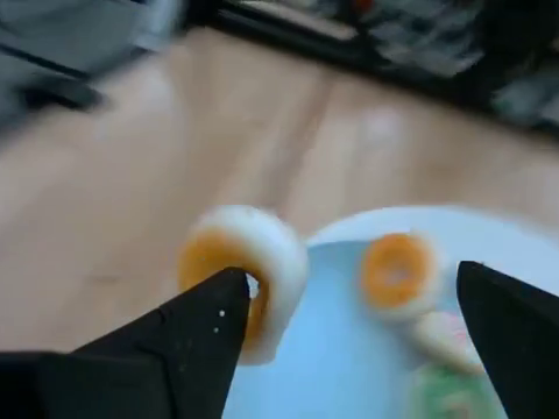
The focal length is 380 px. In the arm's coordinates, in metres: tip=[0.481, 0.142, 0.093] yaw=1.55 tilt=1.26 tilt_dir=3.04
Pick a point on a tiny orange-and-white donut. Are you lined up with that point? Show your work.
Tiny orange-and-white donut: at (282, 262)
Where the gripper would land if lowered straight down: (292, 402)
Gap right in the image ≈ -0.021 m
Gap up in the image ≈ 0.003 m
Image right, in the arm's axes = (cos(yaw), sin(yaw)) = (cos(1.55), sin(1.55)) = (0.021, 1.000)
Image up, in the arm's axes = (-sin(yaw), cos(yaw)) = (-1.000, 0.021)
Move = gap right * image right + gap up * image up = -0.021 * (0.021, 1.000) + 0.003 * (-1.000, 0.021) = (-0.003, -0.021) m
Goal = tip + move = (0.481, 0.142) + (-0.003, -0.021) = (0.478, 0.121) m
Distance to move = sqrt((-0.003)^2 + (-0.021)^2) = 0.021 m
Lined up (within 0.02 m)? 0.021 >= 0.02, so no
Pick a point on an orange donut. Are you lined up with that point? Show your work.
Orange donut: at (397, 270)
Where the gripper would land if lowered straight down: (292, 402)
Gap right in the image ≈ 0.049 m
Gap up in the image ≈ 0.064 m
Image right, in the arm's axes = (cos(yaw), sin(yaw)) = (cos(1.55), sin(1.55)) = (0.021, 1.000)
Image up, in the arm's axes = (-sin(yaw), cos(yaw)) = (-1.000, 0.021)
Move = gap right * image right + gap up * image up = 0.049 * (0.021, 1.000) + 0.064 * (-1.000, 0.021) = (-0.063, 0.050) m
Goal = tip + move = (0.481, 0.142) + (-0.063, 0.050) = (0.418, 0.192) m
Distance to move = sqrt((-0.063)^2 + 0.050^2) = 0.080 m
Lined up (within 0.02 m)? 0.080 >= 0.02, so no
